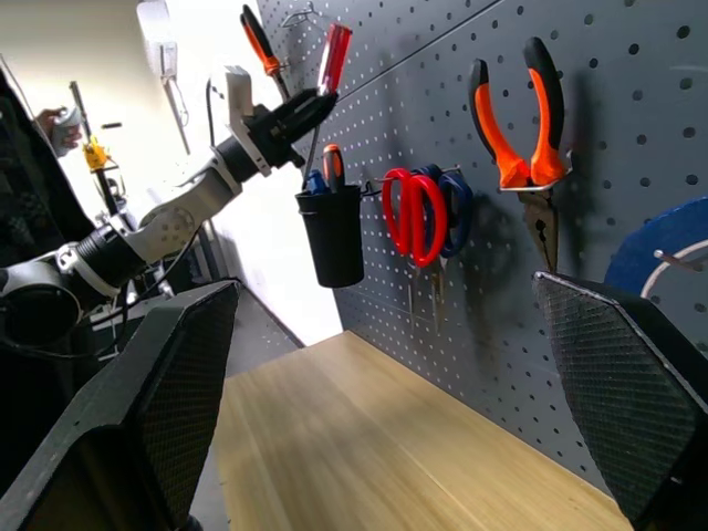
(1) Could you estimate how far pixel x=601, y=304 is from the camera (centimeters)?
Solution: around 7.8 cm
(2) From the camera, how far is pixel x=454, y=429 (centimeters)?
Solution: around 47.9 cm
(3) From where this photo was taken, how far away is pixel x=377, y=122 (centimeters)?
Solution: around 47.8 cm
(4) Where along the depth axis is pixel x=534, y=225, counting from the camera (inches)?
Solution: around 11.5 in
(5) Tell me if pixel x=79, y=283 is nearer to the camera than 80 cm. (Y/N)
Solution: Y
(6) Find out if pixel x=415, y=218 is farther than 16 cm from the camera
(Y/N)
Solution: Y
